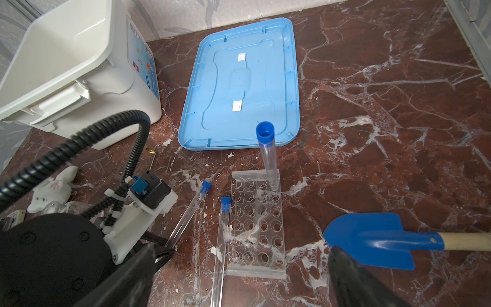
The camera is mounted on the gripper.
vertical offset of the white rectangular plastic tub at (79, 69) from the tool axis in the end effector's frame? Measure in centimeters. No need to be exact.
8 cm up

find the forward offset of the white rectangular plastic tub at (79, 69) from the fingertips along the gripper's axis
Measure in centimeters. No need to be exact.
approximately 23 cm

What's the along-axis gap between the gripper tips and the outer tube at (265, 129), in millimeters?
approximately 80 mm

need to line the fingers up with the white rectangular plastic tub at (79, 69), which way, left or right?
left

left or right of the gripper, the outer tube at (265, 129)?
right

